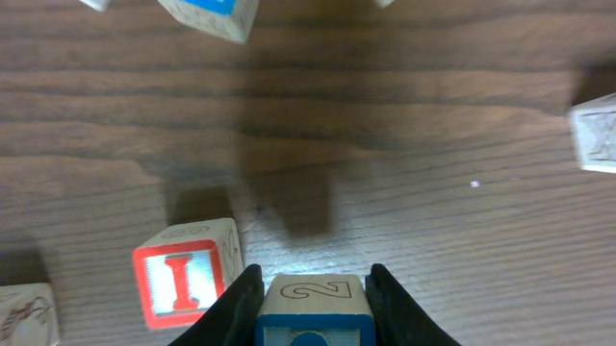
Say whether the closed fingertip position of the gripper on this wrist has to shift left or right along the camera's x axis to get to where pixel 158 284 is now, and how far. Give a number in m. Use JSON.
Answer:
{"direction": "left", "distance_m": 0.053}

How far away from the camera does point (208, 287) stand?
110mm

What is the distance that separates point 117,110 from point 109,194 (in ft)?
0.121

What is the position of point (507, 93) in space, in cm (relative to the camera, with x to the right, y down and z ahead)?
(8.8, -3.5, 13.8)

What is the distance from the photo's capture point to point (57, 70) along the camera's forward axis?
12.9 cm

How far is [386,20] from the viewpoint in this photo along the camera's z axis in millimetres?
133

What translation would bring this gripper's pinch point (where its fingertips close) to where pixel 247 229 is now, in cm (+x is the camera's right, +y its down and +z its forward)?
(-2.7, -0.9, 4.4)

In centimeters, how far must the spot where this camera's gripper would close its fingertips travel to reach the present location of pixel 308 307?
1.4

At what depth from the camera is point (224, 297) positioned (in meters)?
0.073

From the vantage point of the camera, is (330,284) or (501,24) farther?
(501,24)

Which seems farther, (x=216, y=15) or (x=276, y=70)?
(x=276, y=70)

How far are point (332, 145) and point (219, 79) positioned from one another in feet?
0.183

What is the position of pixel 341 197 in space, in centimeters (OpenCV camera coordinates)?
(1.4, 1.1, 13.9)

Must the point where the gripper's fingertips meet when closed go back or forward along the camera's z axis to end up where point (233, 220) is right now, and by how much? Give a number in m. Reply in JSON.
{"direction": "forward", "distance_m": 0.043}

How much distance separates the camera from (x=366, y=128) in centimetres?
13.7

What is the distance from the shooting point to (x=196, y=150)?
5.31 inches

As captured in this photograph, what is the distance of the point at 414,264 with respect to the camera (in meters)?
0.144

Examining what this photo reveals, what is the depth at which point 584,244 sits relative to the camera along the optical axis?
146 mm

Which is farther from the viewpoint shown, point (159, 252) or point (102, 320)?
point (102, 320)

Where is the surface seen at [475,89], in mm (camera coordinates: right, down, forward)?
(73, -37, 137)

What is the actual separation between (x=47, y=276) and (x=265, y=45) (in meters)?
0.140

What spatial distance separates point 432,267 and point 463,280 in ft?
0.054

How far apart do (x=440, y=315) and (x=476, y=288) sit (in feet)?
0.070

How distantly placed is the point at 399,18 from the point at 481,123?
5.8cm

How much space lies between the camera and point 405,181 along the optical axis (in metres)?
0.140
